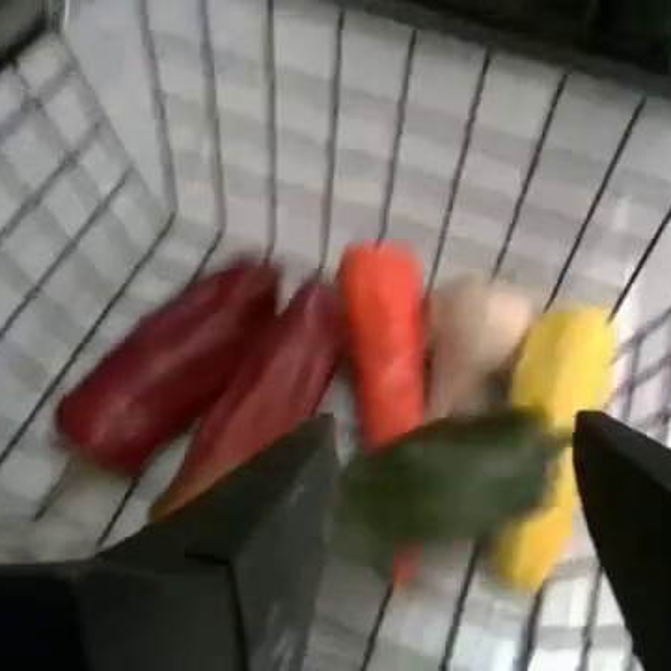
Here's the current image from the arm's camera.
The straight-line distance between the gripper tips and the long green vegetable seen at <438, 479> is 79 millimeters.
With the gripper as reference, the whitish garlic seen at <472, 327> sits to the right.
In camera coordinates, the whitish garlic seen at <472, 327> has a depth of 262 millimeters.
